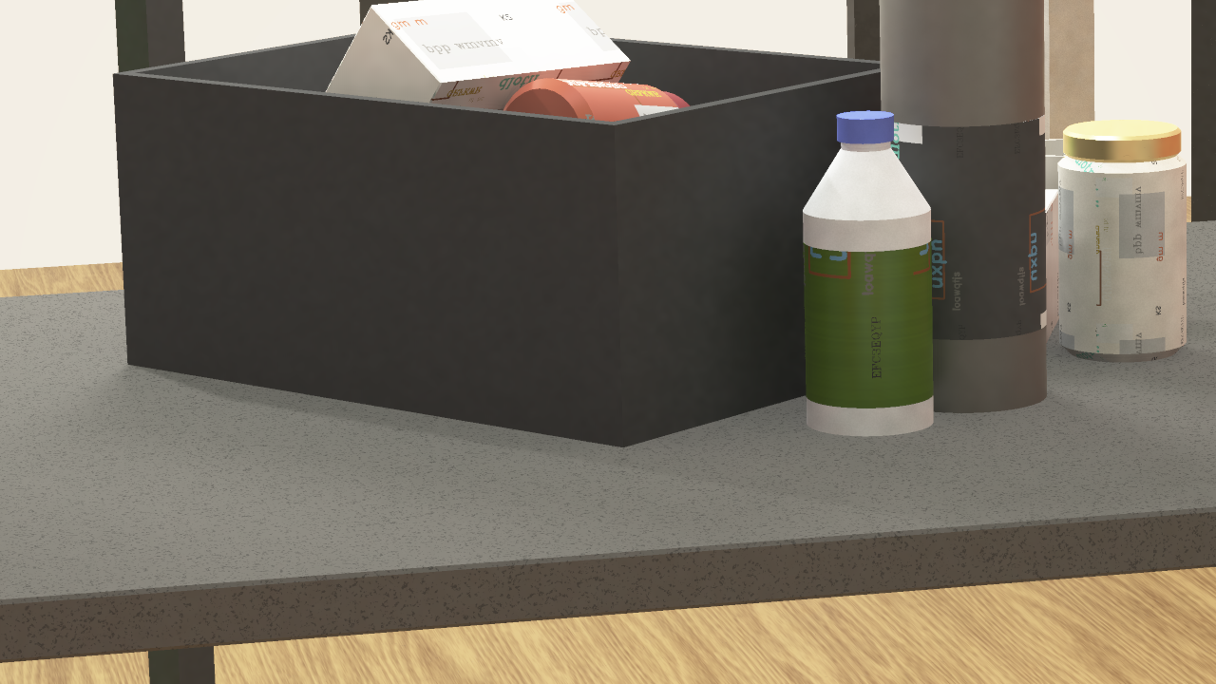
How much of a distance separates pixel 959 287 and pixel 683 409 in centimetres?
16.1

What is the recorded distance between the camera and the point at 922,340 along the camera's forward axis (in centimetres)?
222.5

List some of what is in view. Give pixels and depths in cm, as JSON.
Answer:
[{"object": "bottle", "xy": [867, 289], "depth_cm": 220.6}]

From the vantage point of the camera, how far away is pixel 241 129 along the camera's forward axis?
236.1cm

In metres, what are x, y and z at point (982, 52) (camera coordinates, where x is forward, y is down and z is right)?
(2.231, -0.152, 0.197)

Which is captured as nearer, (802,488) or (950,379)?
(802,488)

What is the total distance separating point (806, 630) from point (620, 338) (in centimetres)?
244.3

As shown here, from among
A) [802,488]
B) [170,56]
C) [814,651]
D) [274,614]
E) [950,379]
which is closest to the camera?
[274,614]

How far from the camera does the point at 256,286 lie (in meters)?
2.374

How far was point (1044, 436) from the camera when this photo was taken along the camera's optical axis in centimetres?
221.0

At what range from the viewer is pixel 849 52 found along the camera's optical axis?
17.130ft

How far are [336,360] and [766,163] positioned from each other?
26.6cm

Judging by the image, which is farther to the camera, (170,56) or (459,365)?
(170,56)

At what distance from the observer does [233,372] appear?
2.399 m

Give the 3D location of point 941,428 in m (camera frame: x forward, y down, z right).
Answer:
(2.234, 0.046, 0.176)

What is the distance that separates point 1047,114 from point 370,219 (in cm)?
291.4

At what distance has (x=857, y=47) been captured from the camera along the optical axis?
204.55 inches

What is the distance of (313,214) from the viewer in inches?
91.91
